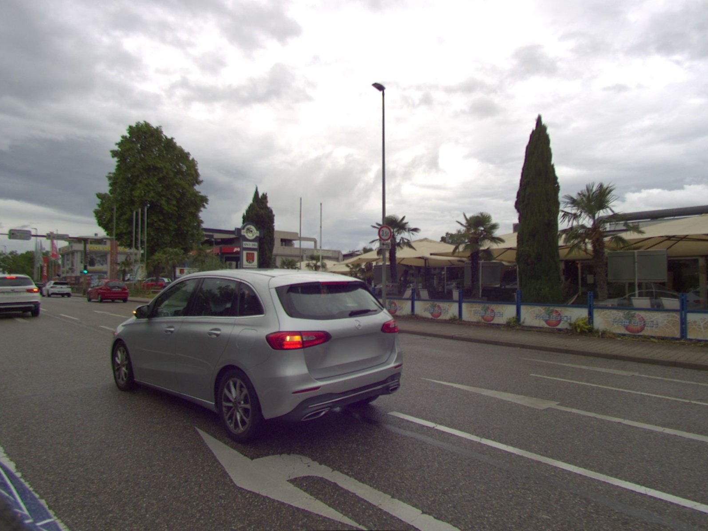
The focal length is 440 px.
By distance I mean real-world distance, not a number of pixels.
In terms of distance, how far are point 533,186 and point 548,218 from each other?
1.19 m

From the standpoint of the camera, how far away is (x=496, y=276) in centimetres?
1631

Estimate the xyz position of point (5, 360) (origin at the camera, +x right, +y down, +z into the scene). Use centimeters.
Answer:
(-625, 166, 800)

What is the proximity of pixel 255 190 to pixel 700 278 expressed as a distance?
25.2 metres

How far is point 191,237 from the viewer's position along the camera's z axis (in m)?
50.0

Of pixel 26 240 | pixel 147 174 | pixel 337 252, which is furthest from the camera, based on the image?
pixel 337 252

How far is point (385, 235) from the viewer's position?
1658cm

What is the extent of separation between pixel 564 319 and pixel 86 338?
12477 mm

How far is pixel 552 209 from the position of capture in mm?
14212

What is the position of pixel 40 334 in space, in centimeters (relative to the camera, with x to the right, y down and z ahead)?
(-841, 180, 1193)

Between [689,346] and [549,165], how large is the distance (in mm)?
6781

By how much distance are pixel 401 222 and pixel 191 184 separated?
39.1 meters

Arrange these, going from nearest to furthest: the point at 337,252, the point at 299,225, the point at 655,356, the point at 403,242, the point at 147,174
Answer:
the point at 655,356
the point at 403,242
the point at 299,225
the point at 147,174
the point at 337,252

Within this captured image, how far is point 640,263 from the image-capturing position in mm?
12923

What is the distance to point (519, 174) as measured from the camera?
14.7m

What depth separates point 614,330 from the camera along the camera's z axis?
11193 mm

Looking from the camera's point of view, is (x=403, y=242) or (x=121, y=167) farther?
(x=121, y=167)

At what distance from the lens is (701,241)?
17796 mm

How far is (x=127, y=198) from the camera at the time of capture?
46.3m

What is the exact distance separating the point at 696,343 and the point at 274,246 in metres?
24.6

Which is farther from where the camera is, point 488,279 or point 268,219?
point 268,219

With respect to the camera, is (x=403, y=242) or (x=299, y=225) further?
(x=299, y=225)

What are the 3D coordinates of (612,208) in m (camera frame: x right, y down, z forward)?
(7.13, -1.54, 12.10)
